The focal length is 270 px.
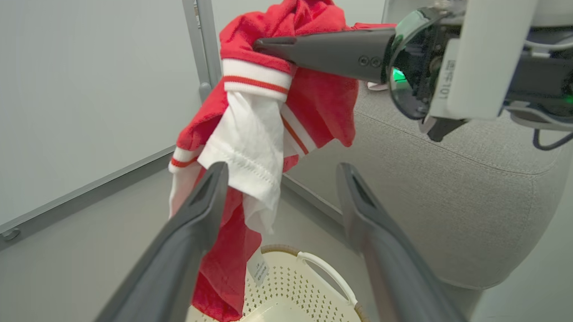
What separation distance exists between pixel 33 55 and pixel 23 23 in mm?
59

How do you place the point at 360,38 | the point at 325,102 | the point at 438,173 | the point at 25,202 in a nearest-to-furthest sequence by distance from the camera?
the point at 360,38 < the point at 325,102 < the point at 438,173 < the point at 25,202

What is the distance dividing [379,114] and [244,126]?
0.357 m

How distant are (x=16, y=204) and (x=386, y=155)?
0.807 metres

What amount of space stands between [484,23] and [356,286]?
564 millimetres

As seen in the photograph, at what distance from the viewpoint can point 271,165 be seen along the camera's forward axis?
0.162 m

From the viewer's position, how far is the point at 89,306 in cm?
52.6

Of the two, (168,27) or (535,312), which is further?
(168,27)

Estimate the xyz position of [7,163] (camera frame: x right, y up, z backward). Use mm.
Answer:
(-602, -6, -541)

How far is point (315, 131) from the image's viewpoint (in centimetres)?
20.3

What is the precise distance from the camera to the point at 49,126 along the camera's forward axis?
570mm

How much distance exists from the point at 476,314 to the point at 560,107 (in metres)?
0.564

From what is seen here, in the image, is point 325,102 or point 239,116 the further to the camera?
point 325,102

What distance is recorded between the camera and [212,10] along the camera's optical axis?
0.723 meters

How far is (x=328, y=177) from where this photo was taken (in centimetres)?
54.5

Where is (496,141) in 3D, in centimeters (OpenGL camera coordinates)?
(29.3, 2.8, -38.6)

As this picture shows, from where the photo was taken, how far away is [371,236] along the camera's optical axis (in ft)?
0.268

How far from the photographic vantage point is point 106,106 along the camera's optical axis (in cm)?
64.0

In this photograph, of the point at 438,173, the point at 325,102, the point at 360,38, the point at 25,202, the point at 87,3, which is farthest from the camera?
the point at 25,202

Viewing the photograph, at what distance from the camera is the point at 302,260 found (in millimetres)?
453

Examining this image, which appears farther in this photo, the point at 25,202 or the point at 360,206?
the point at 25,202

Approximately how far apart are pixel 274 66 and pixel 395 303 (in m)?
0.135

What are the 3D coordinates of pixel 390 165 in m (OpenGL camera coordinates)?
(0.166, -0.007, -0.443)
